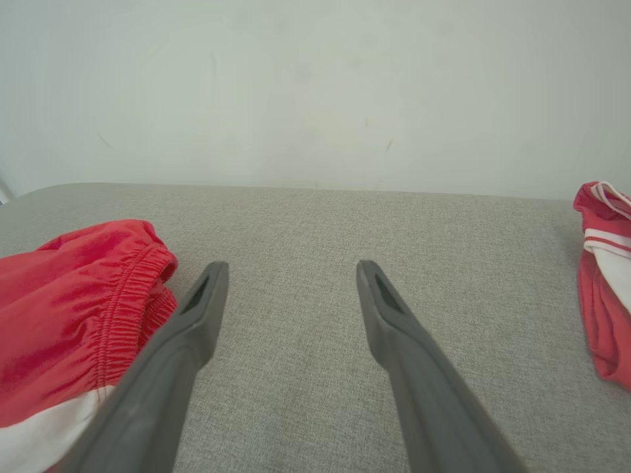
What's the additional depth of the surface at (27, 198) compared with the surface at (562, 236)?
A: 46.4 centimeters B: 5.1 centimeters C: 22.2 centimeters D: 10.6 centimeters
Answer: C
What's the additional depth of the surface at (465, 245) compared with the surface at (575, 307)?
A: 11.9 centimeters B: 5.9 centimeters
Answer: B
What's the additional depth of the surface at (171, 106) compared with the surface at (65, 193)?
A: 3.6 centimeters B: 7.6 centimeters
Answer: B
